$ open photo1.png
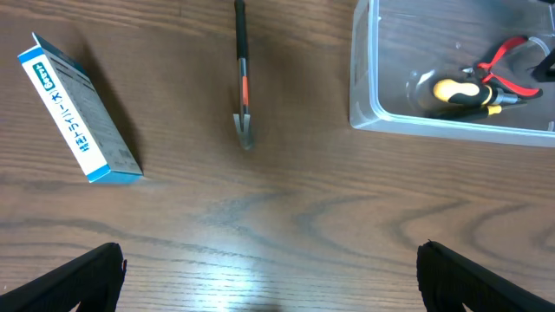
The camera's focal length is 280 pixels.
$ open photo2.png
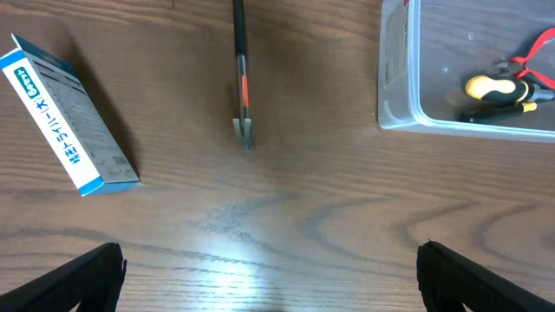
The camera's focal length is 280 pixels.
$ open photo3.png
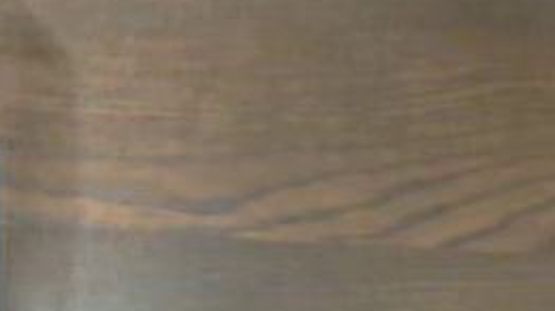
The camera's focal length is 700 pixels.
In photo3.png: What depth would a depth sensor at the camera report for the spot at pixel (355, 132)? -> 485 mm
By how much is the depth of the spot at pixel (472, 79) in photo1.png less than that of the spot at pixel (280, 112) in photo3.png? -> 113 mm
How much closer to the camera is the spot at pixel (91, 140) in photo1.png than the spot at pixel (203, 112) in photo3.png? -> 235 mm
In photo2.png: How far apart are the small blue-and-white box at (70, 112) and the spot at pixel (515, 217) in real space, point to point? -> 495 mm
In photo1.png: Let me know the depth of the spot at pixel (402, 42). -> 369 mm
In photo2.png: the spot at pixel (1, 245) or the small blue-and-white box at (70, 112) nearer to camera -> the small blue-and-white box at (70, 112)
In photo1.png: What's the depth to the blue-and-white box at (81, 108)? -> 259 mm
